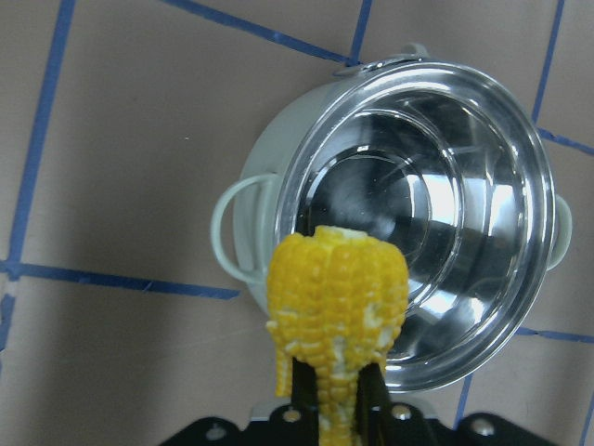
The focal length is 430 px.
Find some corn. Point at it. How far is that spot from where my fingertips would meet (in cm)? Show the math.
Where the fingertips would meet: at (332, 379), depth ≈ 16.0 cm
Corn: at (337, 281), depth ≈ 13.0 cm
Forward = object depth − fingertip depth = 13.0 − 16.0 = -3.0 cm
Right of the fingertips ≈ -0.1 cm
Down from the fingertips ≈ -4.0 cm
Straight-line distance = √(forward² + right² + down²) = √((-3.0)² + (-0.1)² + (-4.0)²) = 5.0 cm
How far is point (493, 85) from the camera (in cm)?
32.0
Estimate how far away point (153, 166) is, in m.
0.365
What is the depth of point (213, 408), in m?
0.411
